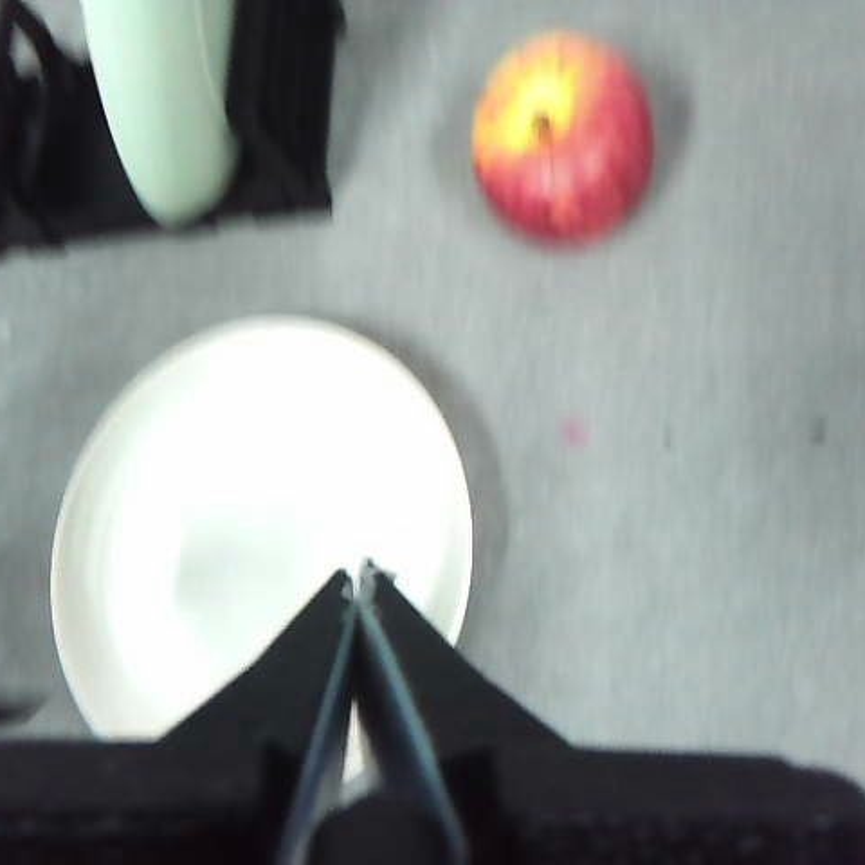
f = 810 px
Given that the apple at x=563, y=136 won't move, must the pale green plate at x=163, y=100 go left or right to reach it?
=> right
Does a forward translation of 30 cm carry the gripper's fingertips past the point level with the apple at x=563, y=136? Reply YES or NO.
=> YES
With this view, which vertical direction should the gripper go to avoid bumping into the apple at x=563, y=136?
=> down
